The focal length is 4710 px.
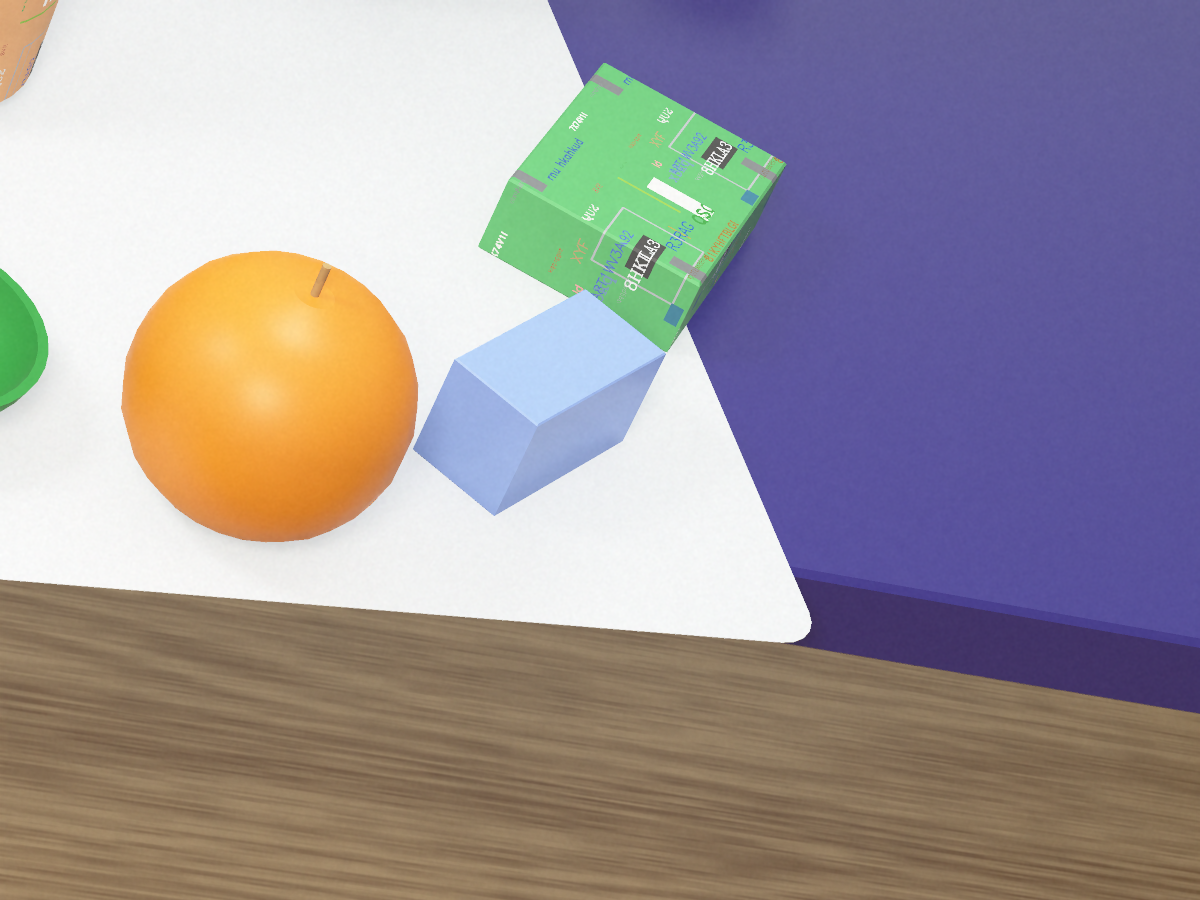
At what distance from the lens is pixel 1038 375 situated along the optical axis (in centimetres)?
150.0

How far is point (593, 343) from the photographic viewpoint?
4.458 feet

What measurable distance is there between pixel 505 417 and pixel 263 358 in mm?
104

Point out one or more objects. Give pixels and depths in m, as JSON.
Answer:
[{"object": "block", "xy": [538, 401], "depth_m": 1.328}]

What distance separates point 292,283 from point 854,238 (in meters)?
0.31

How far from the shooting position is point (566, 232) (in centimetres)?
142.3

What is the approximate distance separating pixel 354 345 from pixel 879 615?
216 millimetres

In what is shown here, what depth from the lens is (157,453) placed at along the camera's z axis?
1.26 metres

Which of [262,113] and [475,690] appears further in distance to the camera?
[475,690]

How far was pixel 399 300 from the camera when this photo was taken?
4.598ft

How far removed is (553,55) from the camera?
1.53 meters

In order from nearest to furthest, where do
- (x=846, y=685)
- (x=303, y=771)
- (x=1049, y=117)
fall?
1. (x=1049, y=117)
2. (x=303, y=771)
3. (x=846, y=685)

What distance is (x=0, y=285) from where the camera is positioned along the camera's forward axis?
51.13 inches

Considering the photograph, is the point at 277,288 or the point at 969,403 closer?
the point at 277,288

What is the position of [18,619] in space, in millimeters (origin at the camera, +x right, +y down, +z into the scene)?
(-284, 83, 2305)

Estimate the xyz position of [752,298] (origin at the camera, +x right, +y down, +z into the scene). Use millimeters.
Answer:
(48, -47, 1472)

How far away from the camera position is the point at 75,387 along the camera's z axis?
1314 millimetres

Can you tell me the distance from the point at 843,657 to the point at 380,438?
128.7cm
